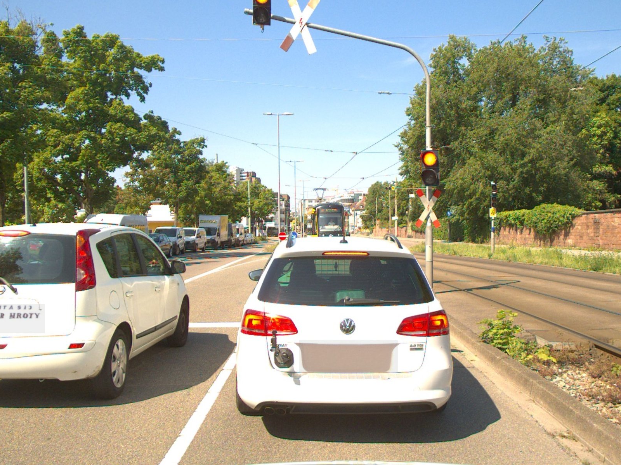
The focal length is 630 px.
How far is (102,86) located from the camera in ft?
112

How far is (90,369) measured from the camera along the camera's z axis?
209 inches

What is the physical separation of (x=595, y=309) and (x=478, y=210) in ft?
140

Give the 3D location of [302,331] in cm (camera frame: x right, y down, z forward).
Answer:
(-6, 70, 465)

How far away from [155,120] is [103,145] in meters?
5.54

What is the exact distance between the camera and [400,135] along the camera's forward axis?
59436 millimetres

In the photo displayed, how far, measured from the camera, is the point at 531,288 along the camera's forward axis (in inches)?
556

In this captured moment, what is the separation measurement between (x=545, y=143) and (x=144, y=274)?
1890 inches

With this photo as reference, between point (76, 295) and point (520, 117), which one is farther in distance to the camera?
point (520, 117)

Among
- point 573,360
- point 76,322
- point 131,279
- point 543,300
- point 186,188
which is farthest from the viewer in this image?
point 186,188

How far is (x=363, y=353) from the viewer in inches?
173

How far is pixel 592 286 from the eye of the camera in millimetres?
14663

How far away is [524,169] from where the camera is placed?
49789 millimetres

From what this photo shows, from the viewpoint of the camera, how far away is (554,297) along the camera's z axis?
40.6ft

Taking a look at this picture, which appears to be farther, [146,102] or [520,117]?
[520,117]

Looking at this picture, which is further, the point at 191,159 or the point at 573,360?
the point at 191,159

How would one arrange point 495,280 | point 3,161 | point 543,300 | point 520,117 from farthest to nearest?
1. point 520,117
2. point 3,161
3. point 495,280
4. point 543,300

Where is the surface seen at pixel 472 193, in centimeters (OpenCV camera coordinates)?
(1363, -307, 5207)

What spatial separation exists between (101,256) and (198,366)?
1.95m

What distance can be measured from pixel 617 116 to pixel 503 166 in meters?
35.7

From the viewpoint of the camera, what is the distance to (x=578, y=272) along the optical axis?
19147 mm

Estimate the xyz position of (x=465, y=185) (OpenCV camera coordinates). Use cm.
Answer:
(1301, -373, 5197)

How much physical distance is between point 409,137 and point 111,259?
175ft
